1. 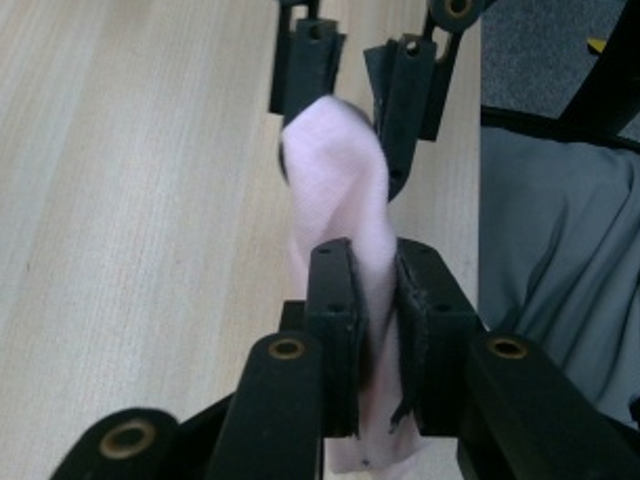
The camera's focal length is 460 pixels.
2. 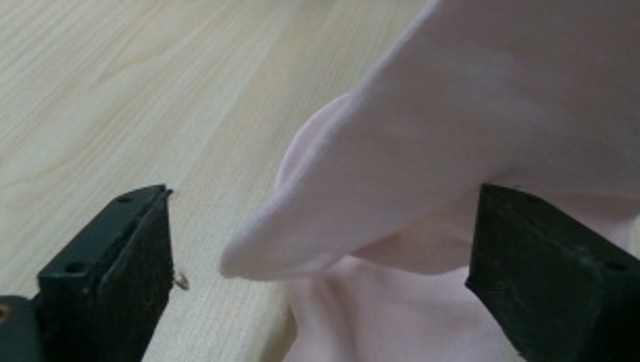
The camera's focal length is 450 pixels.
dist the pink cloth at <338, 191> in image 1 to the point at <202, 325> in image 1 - 11.8 centimeters
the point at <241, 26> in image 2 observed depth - 25.6 centimeters
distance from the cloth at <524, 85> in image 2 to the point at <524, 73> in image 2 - 0.3 centimeters
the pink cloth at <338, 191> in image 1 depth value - 9.0 centimeters
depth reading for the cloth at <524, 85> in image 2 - 8.3 centimeters
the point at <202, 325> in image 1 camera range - 18.7 centimeters
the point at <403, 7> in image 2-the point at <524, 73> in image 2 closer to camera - the point at <524, 73> in image 2
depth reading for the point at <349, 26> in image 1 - 23.5 centimeters
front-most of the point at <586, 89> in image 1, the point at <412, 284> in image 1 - the point at <412, 284> in image 1
